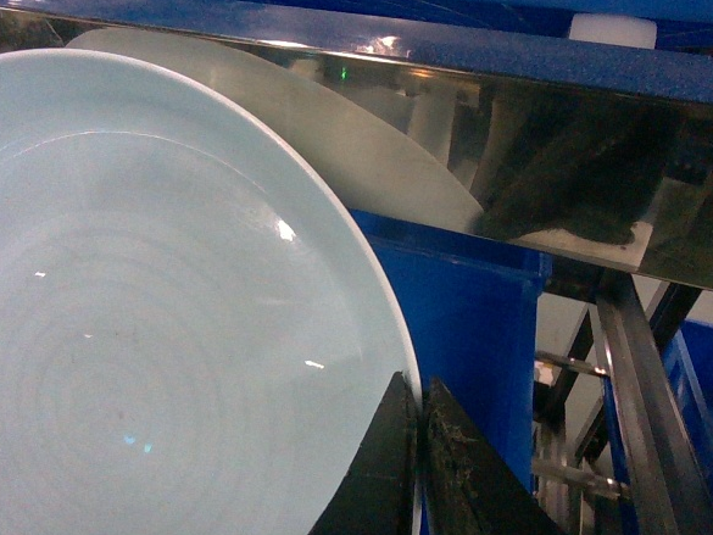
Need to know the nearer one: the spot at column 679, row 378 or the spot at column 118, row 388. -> The spot at column 118, row 388
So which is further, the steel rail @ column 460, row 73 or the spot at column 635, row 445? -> The spot at column 635, row 445
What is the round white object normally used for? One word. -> Eating
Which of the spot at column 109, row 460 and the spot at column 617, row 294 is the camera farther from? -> The spot at column 617, row 294
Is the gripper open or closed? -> Closed on an object's edge
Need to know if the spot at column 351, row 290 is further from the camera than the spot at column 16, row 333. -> Nope
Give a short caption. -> A black gripper holds a white plate by its rim in front of a blue bin and a metal rack.
